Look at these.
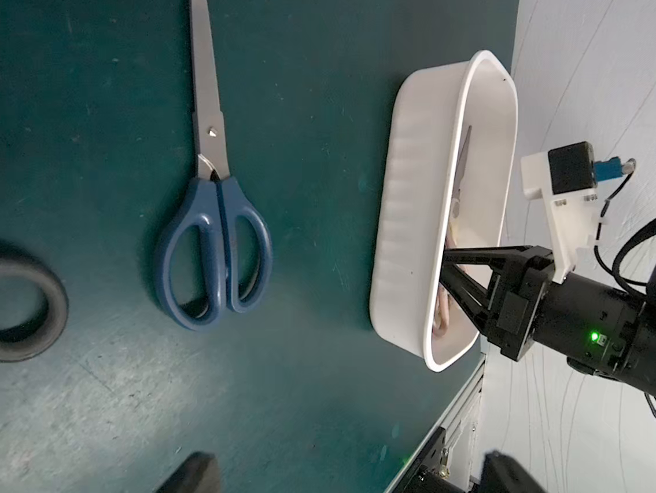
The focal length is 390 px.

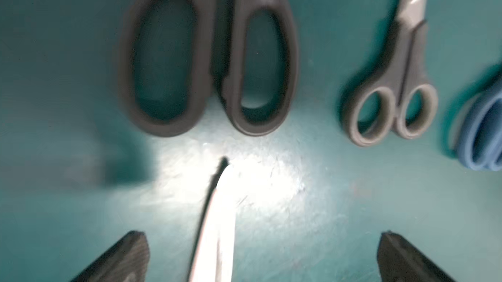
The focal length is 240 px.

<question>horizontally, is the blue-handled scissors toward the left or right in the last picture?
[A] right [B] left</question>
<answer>A</answer>
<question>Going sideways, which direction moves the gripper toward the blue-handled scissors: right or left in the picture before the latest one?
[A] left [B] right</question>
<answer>A</answer>
